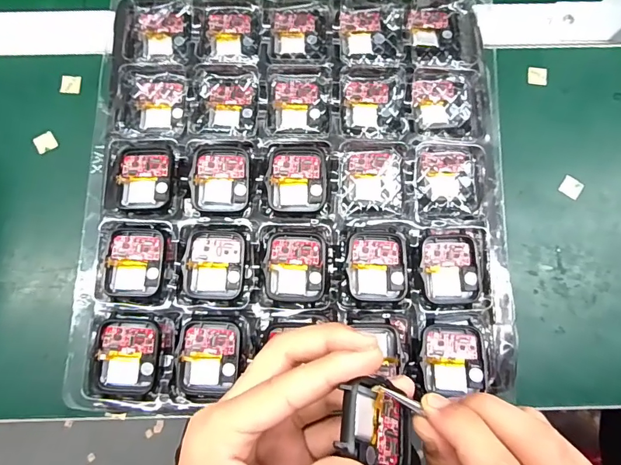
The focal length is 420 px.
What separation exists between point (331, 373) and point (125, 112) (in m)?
0.227

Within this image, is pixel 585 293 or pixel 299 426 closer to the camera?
pixel 299 426

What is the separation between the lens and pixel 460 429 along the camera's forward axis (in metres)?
0.182

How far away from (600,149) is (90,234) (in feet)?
1.304

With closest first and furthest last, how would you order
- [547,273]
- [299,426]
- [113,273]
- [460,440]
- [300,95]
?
[460,440], [299,426], [113,273], [300,95], [547,273]

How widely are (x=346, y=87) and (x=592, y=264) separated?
237 millimetres

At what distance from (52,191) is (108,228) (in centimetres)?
12.5

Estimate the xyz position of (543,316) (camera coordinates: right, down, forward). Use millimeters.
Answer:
(181, 65, 329)

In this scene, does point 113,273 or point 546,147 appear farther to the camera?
point 546,147

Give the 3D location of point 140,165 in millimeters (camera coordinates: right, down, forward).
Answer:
(-112, -44, 280)

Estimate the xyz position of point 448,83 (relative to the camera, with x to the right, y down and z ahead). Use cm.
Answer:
(9.6, -10.4, 29.5)

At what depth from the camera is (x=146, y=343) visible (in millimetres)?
256

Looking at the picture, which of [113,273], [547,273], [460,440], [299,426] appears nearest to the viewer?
[460,440]

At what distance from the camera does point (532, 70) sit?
365 millimetres

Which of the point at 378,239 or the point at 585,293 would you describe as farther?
the point at 585,293

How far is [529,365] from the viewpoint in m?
0.324

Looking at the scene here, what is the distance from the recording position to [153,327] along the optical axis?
0.846ft

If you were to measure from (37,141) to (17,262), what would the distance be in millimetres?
101

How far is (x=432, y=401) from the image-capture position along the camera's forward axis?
19.7 cm

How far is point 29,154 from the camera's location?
1.163 ft

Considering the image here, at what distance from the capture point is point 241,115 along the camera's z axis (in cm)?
29.9

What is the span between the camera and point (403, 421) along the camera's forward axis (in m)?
0.202

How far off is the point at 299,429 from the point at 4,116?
35.3 cm
